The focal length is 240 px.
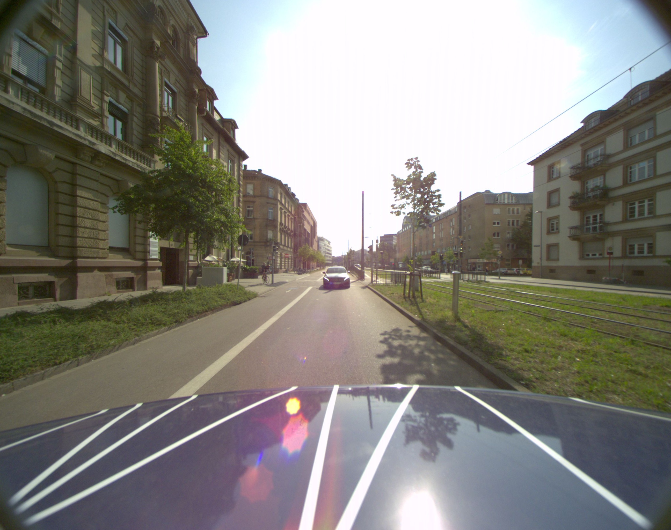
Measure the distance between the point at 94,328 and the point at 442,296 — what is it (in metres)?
13.0

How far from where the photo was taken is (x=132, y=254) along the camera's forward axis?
40.5 feet

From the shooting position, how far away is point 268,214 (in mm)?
38963

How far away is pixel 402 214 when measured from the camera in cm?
1012

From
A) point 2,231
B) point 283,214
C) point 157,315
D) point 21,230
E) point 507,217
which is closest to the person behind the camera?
point 157,315

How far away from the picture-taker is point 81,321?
6.13 metres

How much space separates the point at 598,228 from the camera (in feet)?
75.5

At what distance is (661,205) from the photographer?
60.1 feet

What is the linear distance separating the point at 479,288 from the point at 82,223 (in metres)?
22.2

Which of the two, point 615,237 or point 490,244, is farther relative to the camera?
point 490,244

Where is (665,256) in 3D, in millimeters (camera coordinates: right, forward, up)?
(25103, 18014, 816)

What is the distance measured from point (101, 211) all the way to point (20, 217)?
2.59 m

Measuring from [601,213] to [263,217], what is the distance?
4077cm

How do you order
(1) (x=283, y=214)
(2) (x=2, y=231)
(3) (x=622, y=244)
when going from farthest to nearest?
(1) (x=283, y=214)
(3) (x=622, y=244)
(2) (x=2, y=231)

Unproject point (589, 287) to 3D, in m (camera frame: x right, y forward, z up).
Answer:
(20.38, 18.99, -1.59)

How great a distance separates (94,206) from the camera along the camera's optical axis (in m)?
10.2

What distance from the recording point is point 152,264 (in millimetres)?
13230

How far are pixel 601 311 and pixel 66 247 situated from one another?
67.4 feet

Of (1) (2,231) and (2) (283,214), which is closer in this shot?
(1) (2,231)

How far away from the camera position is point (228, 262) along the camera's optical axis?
75.1 feet

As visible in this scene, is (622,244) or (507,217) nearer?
(622,244)

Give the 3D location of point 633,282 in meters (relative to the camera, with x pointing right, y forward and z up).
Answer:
(25.22, 20.01, -1.27)

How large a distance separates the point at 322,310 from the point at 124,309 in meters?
5.67
